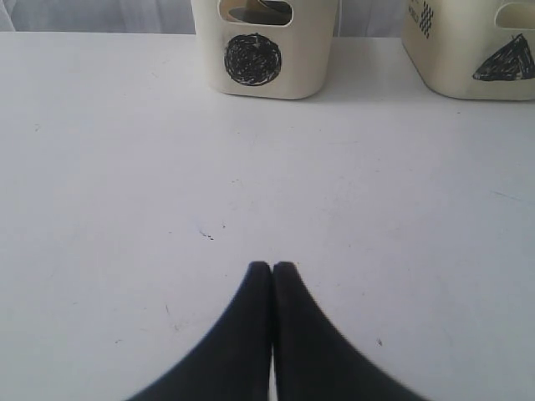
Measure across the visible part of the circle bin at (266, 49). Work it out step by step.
True span: about 14.8 cm
Edge pixels: (201, 49), (329, 49)
Span in pixels = 329 - 201 = 128 px
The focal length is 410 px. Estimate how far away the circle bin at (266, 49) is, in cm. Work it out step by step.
Depth = focal length * true span / span in pixels = 410 * 14.8 / 128 = 47.4 cm
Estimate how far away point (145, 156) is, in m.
0.412
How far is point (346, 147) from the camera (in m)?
0.433
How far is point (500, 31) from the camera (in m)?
0.423
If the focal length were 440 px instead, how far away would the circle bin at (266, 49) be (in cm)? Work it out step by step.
Depth = focal length * true span / span in pixels = 440 * 14.8 / 128 = 50.9 cm
